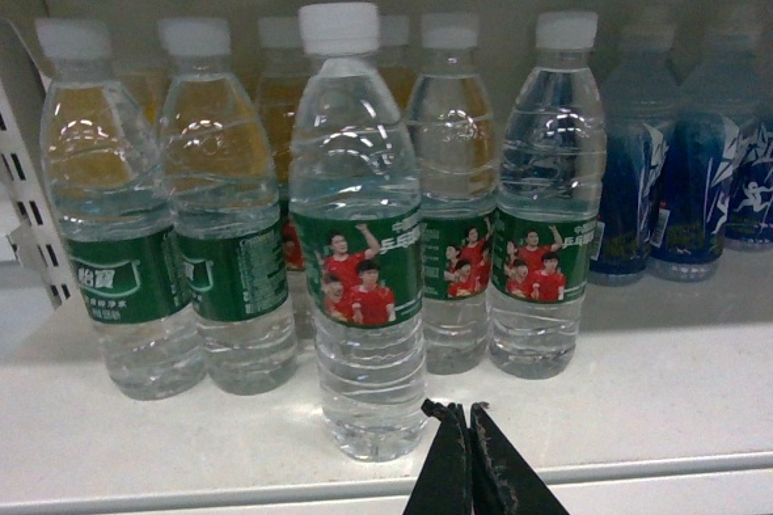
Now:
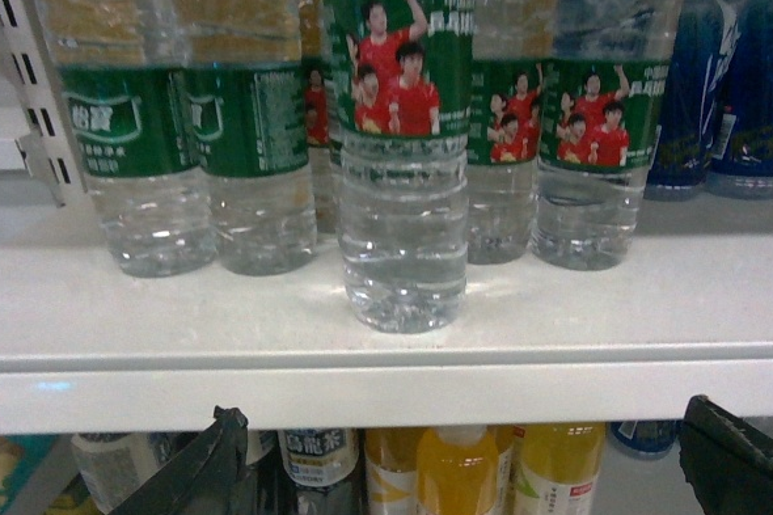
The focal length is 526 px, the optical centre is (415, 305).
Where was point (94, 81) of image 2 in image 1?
[99, 251]
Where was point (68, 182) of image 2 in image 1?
[56, 265]
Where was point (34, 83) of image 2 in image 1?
[23, 178]
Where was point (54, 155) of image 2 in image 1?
[42, 241]
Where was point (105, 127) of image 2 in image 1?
[108, 285]
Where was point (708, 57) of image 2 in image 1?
[640, 170]
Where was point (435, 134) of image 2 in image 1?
[392, 321]
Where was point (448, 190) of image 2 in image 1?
[405, 357]
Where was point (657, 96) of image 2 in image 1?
[587, 243]
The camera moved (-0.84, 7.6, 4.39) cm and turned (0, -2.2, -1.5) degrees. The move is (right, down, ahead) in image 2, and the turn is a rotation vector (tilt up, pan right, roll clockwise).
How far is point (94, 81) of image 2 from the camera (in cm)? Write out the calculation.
In image 1: (99, 251)
Lens distortion: small
Corrected for the turn = (99, 251) rotated by (0, 2.2, 1.5) degrees = (127, 244)
Shift in y = 244 − 81 = 163 px
Pixels from centre = 244 − 305 = -61 px
Depth = (focal length × move down − pixels from centre × move ahead) ÷ shift = (526 × 7.6 − (-61) × 4.39) ÷ 163 = (3997.6 − (-267.79)) ÷ 163 = 4265.39 ÷ 163 = 26.2 cm
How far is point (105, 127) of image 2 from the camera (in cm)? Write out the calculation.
In image 1: (108, 285)
Lens distortion: small
Corrected for the turn = (108, 285) rotated by (0, 2.2, 1.5) degrees = (135, 278)
Shift in y = 278 − 127 = 151 px
Pixels from centre = 278 − 305 = -27 px
Depth = (focal length × move down − pixels from centre × move ahead) ÷ shift = (526 × 7.6 − (-27) × 4.39) ÷ 151 = (3997.6 − (-118.53)) ÷ 151 = 4116.13 ÷ 151 = 27.3 cm
